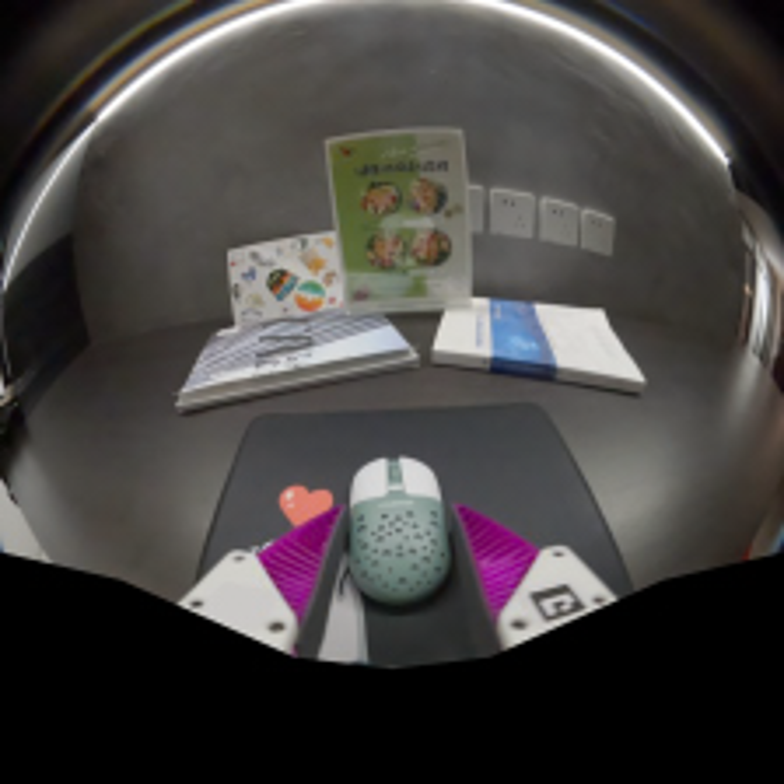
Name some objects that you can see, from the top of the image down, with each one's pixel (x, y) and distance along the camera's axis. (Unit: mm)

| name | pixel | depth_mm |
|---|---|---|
| green menu sign | [400, 201] | 402 |
| white wall socket | [512, 215] | 466 |
| white wall socket | [558, 222] | 462 |
| white wall socket | [596, 229] | 455 |
| white card with stickers | [292, 278] | 504 |
| white and blue book | [498, 337] | 393 |
| striped magazine | [260, 358] | 383 |
| black mouse pad | [512, 463] | 237 |

